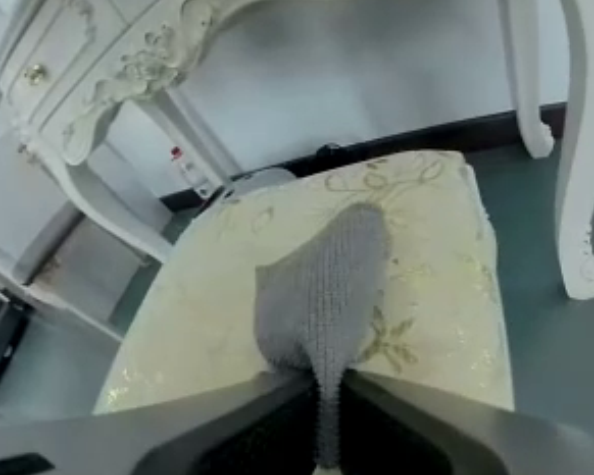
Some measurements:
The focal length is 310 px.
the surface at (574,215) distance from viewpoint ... 0.30 m.
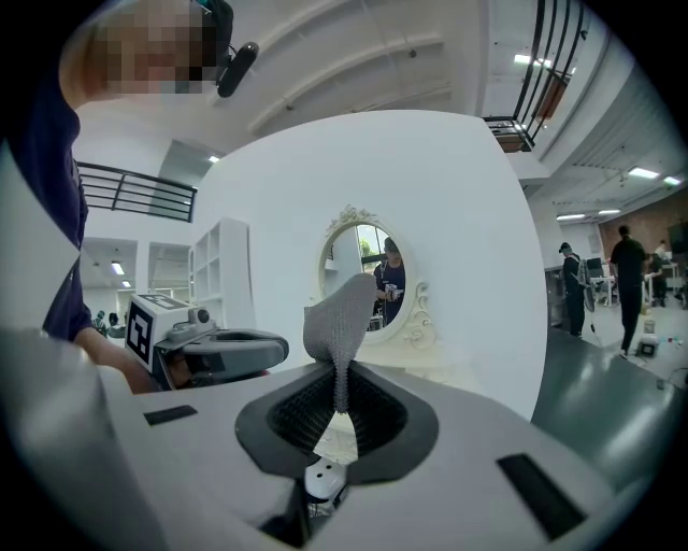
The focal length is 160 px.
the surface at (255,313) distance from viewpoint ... 1.18 m.
